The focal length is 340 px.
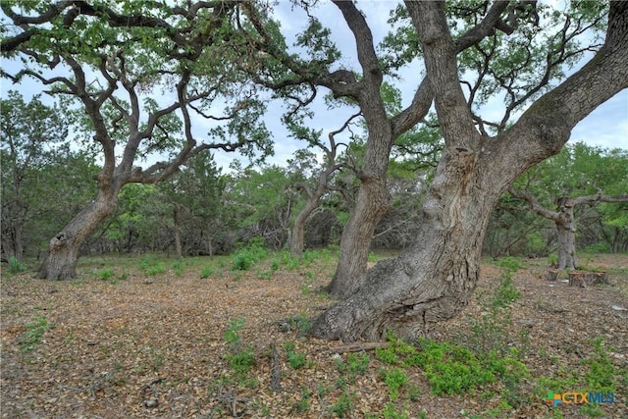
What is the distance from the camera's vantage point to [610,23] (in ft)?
10.7

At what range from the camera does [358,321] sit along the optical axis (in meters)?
3.61

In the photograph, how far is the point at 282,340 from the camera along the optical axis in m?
3.81

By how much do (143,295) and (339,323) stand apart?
4668mm

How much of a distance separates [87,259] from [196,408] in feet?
55.8

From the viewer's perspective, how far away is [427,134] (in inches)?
448

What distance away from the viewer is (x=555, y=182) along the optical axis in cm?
1521

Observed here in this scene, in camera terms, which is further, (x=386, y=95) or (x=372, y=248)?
(x=372, y=248)

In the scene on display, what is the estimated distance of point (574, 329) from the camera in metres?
4.70

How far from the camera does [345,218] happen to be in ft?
66.6

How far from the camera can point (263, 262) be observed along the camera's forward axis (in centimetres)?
1225

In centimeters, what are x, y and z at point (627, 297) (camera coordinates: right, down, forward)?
(631, 178, 681)

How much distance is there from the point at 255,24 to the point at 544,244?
2329 centimetres

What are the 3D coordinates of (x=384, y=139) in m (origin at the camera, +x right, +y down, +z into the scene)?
(1.17, -1.16, 5.62)

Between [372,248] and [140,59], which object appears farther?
[372,248]

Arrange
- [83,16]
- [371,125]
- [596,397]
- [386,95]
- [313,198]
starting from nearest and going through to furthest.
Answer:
[596,397], [83,16], [371,125], [386,95], [313,198]

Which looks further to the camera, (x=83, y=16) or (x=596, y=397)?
(x=83, y=16)

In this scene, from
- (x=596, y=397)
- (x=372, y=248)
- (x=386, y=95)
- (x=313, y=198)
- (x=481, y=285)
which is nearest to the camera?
(x=596, y=397)

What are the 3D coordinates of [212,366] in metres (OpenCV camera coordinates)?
(-1.00, 1.54, 3.33)

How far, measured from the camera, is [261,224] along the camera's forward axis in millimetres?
23391

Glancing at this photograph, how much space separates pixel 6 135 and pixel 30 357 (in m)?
11.0

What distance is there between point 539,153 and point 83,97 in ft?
30.7

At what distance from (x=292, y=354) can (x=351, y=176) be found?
13.1m
